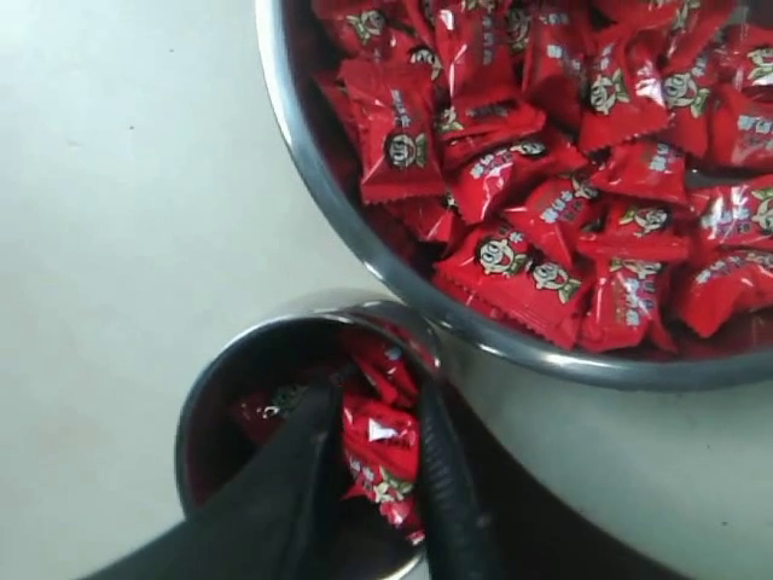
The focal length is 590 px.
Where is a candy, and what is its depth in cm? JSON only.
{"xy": [737, 212], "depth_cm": 19.1}
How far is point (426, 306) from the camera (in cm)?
17.7
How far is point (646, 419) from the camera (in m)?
0.206
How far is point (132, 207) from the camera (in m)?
0.224
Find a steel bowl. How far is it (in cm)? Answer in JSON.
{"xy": [296, 51], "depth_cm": 18.7}
